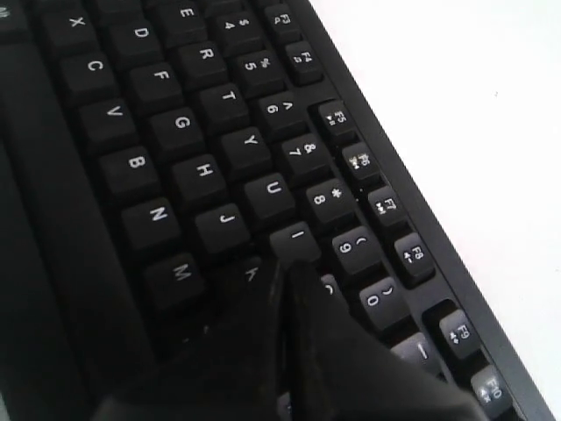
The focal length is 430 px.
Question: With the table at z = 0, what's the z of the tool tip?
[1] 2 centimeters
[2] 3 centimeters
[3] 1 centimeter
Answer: [2] 3 centimeters

